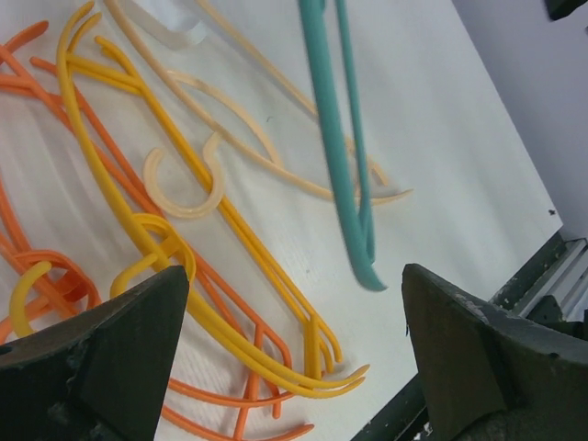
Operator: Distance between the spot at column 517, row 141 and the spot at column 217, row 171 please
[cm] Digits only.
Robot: 58.6
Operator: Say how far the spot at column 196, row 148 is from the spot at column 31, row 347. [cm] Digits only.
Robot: 29.3
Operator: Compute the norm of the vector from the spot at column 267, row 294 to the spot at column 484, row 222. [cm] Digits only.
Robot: 37.3
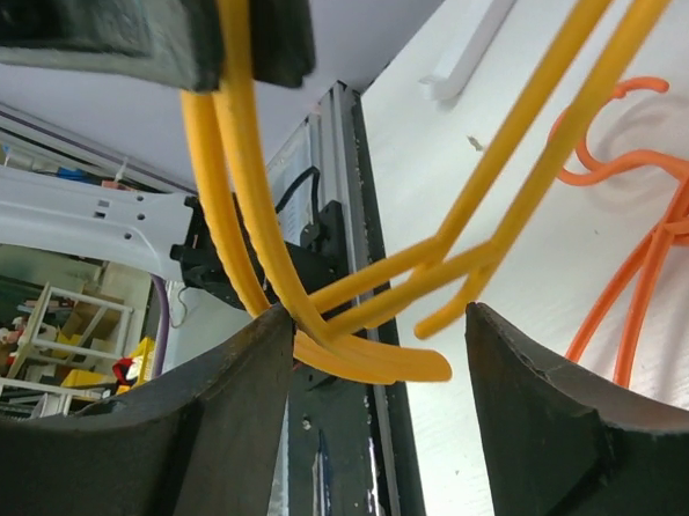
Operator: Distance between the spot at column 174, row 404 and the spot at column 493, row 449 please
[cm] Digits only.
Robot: 7.2
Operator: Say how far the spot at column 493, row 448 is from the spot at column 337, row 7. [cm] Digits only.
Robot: 59.8
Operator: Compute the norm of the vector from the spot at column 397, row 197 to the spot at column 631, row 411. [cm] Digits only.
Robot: 40.6
